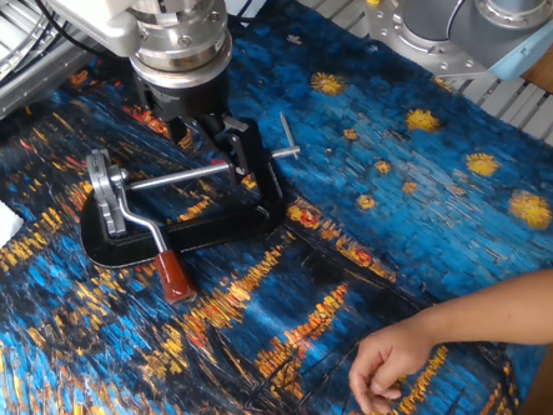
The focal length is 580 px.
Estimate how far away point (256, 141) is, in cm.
56.1
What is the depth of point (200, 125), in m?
0.558
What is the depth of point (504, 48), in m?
0.861
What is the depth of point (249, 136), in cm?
54.7
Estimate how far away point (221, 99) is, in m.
0.533
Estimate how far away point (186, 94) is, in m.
0.503
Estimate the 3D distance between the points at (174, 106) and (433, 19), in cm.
57.2
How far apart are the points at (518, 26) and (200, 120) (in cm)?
51.3
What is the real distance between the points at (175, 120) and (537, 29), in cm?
54.2
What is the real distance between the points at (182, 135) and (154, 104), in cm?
5.5
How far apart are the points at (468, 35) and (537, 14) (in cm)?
11.2
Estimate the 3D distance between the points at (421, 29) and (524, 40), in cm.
19.5
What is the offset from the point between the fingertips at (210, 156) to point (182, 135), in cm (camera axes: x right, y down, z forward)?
-3.3, -2.5, 1.2
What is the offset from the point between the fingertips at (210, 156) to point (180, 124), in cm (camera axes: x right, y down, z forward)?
-3.3, -3.6, -0.4
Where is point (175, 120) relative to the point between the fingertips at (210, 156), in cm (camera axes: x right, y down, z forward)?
-3.5, -3.8, -1.5
